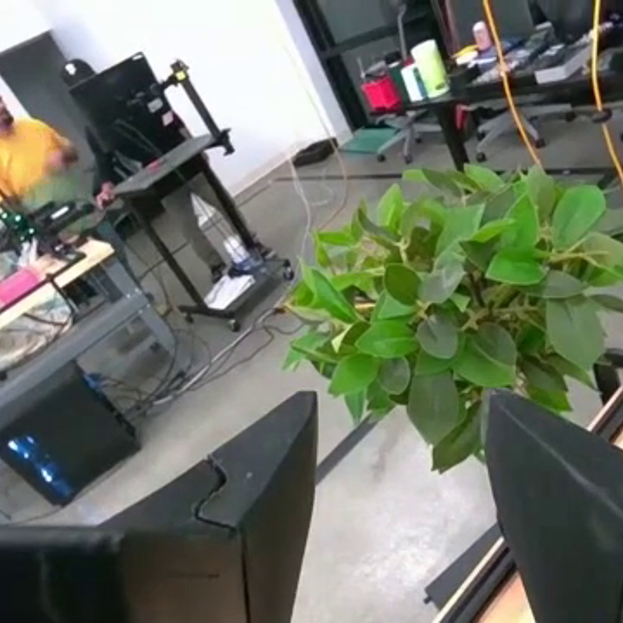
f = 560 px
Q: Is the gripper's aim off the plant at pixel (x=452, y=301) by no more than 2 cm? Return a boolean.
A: False
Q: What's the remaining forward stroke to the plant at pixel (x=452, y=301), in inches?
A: 6.6
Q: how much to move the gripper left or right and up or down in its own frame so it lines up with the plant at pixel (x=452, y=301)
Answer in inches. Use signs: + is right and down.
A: [1.6, 1.3]
